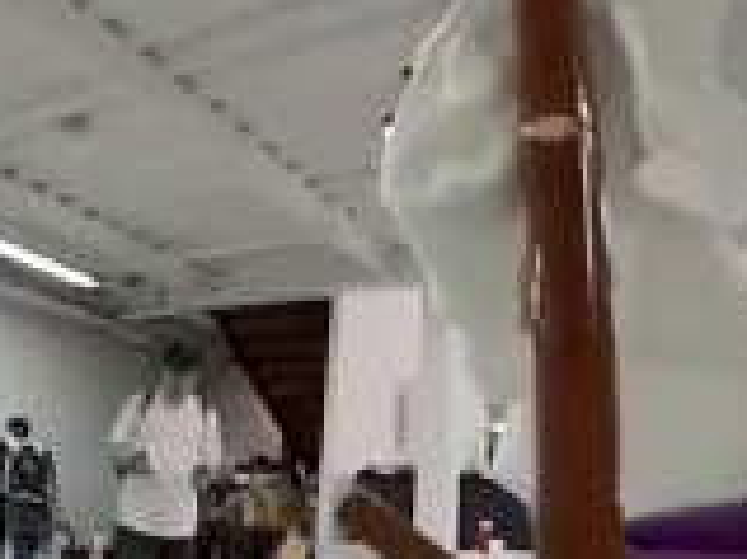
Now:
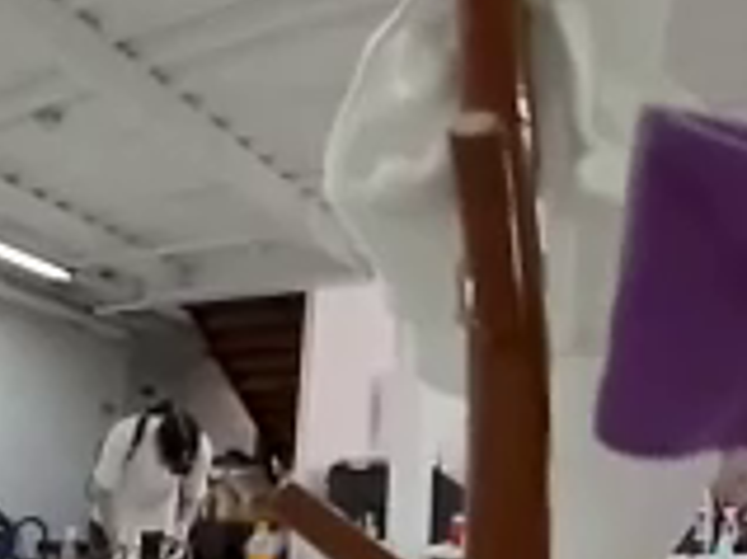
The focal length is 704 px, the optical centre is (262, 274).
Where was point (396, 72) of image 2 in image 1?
[449, 77]
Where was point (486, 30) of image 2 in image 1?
[544, 34]
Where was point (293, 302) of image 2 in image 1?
[318, 308]
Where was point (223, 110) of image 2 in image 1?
[248, 116]
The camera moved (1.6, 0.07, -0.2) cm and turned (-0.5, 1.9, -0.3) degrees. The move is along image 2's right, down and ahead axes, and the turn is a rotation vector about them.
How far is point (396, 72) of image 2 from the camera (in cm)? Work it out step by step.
Same point in image 1: (449, 77)
Lens distortion: too large to triangulate
Estimated depth ~ 33.5 cm
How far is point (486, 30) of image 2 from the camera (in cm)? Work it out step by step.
Same point in image 1: (544, 34)
Lens distortion: too large to triangulate
Estimated depth ~ 30.0 cm
